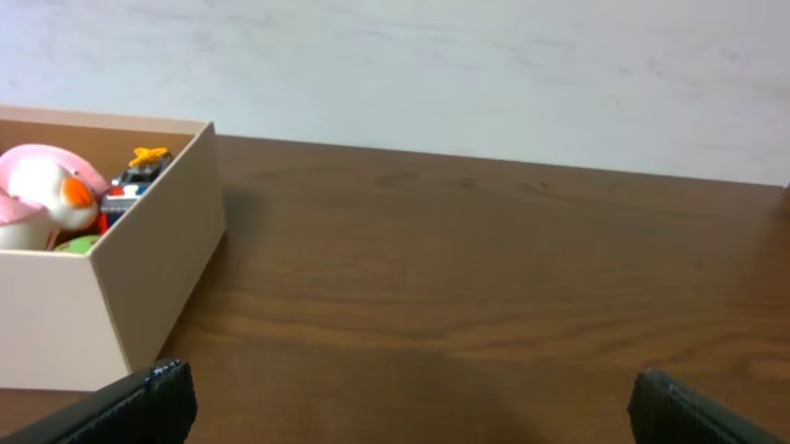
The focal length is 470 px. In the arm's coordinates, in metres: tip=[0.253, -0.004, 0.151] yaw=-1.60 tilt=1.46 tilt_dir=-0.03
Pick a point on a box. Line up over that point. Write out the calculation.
Box: pixel (65, 315)
Going straight down, the gripper lands: below the picture
Error right in the picture ≈ -0.176 m
Error up in the picture ≈ 0.119 m
Picture right, in the arm's axes = (cos(yaw), sin(yaw)) = (cos(-1.60), sin(-1.60)) = (-0.029, -1.000)
Picture up, in the arm's axes = (-sin(yaw), cos(yaw)) = (1.000, -0.029)
Move = error right · picture right + error up · picture up = -0.176 · (-0.029, -1.000) + 0.119 · (1.000, -0.029) = (0.124, 0.173) m
Goal = tip + move = (0.253, -0.004) + (0.124, 0.173) = (0.377, 0.169) m
Distance to move = √(0.124² + 0.173²) = 0.213 m
Lined up before moving (within 0.02 m)? 0.213 ≥ 0.02, so no
